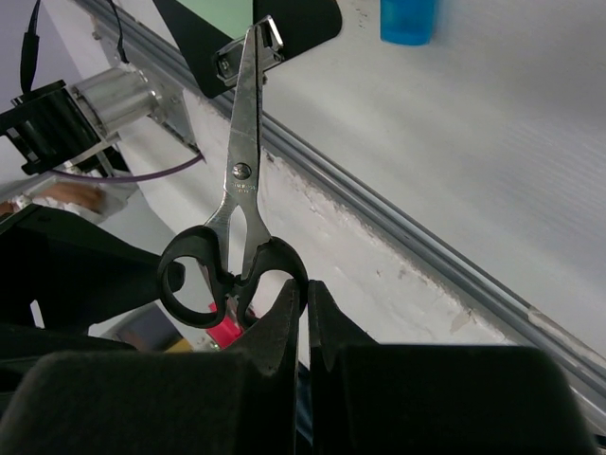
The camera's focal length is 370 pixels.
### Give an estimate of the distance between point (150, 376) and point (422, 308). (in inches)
12.1

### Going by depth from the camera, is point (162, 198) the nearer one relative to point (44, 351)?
No.

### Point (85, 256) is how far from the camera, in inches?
6.6

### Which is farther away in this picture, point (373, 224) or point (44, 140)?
point (44, 140)

